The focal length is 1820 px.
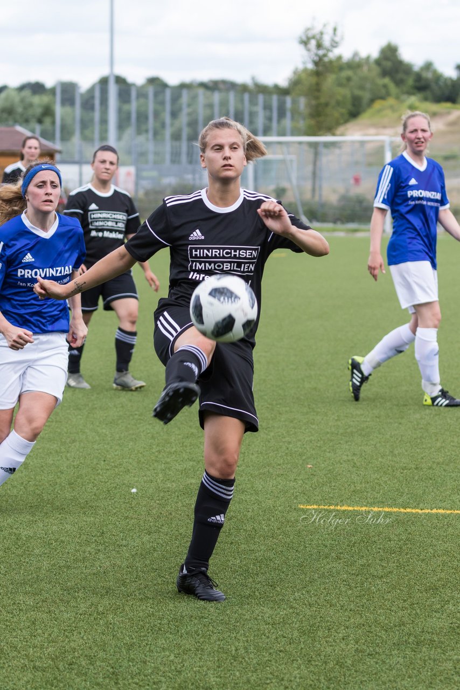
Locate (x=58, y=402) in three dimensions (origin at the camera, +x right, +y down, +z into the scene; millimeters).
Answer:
(-896, 303, 9523)

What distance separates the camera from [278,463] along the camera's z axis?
1172 centimetres

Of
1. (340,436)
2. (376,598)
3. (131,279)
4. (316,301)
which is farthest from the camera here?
(316,301)

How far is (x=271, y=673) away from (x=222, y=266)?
2.06 meters

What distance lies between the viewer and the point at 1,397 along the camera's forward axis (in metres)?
9.31

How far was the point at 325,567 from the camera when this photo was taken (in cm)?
820

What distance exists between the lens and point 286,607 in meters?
7.32

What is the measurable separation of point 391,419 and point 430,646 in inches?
298

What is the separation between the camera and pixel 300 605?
737 centimetres

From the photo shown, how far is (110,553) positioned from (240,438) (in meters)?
1.44

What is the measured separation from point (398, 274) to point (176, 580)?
7287mm

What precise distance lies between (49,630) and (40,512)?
292 centimetres

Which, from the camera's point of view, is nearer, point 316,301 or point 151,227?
point 151,227

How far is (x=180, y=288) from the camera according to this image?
313 inches

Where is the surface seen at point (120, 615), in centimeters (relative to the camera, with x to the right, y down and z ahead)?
(-43, 107, 720)

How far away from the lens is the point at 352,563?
27.2ft

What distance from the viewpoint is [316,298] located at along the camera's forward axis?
98.9 ft

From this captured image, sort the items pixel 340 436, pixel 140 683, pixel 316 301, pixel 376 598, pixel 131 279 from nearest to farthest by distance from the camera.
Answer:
pixel 140 683 < pixel 376 598 < pixel 340 436 < pixel 131 279 < pixel 316 301

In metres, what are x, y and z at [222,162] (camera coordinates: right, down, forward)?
(-0.03, -0.76, 7.56)

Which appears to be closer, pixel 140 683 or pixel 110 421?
pixel 140 683

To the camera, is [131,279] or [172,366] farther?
[131,279]

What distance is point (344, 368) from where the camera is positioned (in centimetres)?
1847

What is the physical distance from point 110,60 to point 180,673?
55.7 meters
